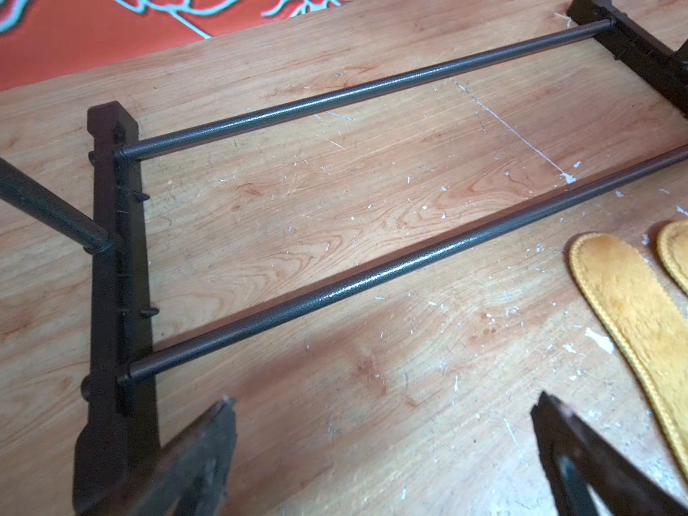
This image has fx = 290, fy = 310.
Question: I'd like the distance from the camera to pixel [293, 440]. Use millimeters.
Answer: Maybe 186mm.

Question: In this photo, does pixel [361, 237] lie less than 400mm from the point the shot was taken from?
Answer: yes

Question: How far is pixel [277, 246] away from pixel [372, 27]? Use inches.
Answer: Straight line: 12.5in.

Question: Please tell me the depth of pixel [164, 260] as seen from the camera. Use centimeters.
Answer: It's roughly 24.8cm from the lens.

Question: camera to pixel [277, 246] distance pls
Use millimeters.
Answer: Looks like 244mm.

